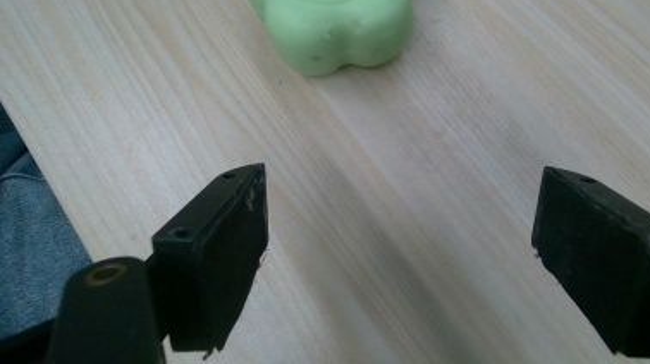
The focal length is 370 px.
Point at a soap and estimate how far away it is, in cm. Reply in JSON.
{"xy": [332, 4], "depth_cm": 12.1}
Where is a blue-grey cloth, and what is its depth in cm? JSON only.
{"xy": [26, 242], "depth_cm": 21.9}
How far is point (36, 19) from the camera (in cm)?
16.1
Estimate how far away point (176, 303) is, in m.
0.065
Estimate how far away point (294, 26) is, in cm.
12.1
